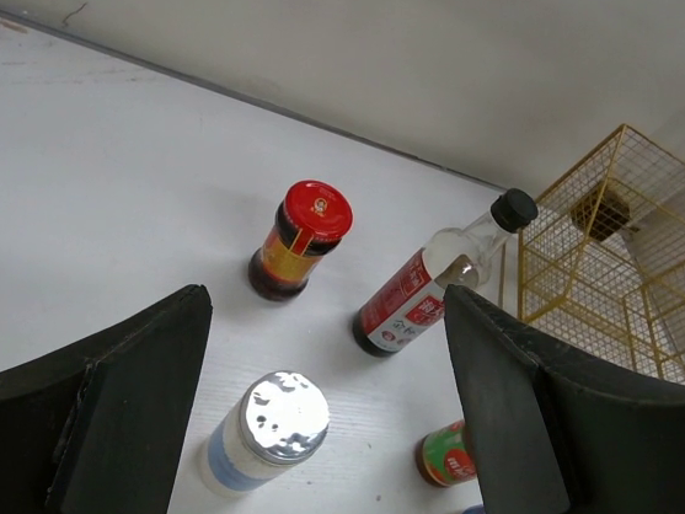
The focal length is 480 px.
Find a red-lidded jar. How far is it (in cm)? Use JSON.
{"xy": [312, 215], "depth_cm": 42.8}
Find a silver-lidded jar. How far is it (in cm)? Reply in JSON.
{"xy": [274, 428], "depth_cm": 29.8}
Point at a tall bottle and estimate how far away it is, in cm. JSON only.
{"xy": [406, 308], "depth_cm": 45.9}
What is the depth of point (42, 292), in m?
0.422
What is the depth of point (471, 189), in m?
0.808
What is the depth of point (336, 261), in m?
0.588
